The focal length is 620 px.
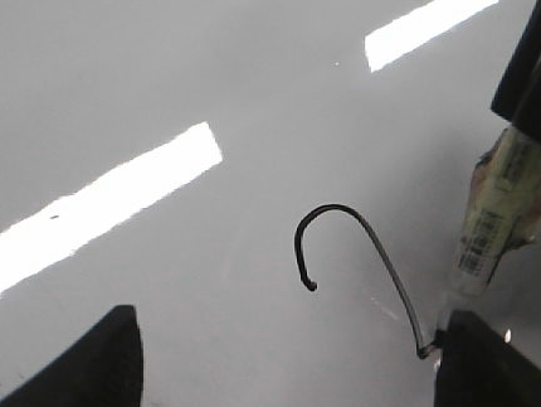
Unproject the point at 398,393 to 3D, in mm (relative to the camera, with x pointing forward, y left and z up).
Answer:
(213, -43, -64)

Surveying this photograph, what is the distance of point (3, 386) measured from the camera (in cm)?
18.5

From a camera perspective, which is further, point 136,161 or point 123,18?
point 123,18

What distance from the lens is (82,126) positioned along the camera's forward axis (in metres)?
0.23

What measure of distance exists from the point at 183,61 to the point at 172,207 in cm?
6.9

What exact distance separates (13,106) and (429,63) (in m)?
0.19

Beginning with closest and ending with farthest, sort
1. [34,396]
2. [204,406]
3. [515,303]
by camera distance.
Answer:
[34,396] < [204,406] < [515,303]

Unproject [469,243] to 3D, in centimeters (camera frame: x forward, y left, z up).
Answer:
(21.2, -6.8, -1.4)

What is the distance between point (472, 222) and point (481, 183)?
0.01 metres

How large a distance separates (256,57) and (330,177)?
2.54 inches

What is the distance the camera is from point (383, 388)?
0.698 feet

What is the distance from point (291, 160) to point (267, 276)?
0.05 metres

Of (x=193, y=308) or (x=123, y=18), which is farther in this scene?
(x=123, y=18)

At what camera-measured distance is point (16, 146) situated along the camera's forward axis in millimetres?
220

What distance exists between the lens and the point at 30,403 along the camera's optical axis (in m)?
0.08

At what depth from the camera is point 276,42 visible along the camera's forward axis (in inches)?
10.90

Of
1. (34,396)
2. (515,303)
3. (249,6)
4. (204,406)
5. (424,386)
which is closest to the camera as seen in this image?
(34,396)

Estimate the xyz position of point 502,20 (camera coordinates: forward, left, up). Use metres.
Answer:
(0.328, -0.125, 0.098)

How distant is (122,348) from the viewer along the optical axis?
0.10m

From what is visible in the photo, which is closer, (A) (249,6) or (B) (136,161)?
(B) (136,161)

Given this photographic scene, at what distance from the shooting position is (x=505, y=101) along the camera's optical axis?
8.74 inches

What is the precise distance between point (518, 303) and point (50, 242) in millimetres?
175

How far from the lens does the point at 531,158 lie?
19.7 centimetres
